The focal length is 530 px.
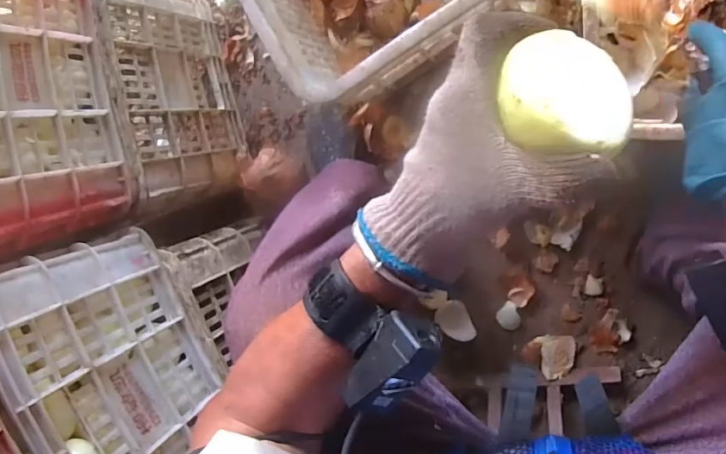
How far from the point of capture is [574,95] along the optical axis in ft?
0.793

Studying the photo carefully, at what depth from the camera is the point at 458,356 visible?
84.0cm

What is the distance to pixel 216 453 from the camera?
0.916 feet

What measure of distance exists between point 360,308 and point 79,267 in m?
0.340

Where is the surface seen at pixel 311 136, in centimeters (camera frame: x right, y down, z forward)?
(-7.9, -13.3, 78.8)

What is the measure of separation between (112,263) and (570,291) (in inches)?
24.46

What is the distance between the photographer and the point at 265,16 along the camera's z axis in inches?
21.17

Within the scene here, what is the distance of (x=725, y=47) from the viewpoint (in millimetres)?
272

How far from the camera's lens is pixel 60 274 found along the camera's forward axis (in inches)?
18.04

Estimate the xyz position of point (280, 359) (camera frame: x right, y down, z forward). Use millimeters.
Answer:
(-53, 81, 321)

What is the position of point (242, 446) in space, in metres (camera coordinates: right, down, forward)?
(-0.075, 0.126, 0.285)

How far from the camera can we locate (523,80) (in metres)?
0.246

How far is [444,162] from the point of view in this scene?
270 mm

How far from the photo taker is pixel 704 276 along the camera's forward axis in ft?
0.961
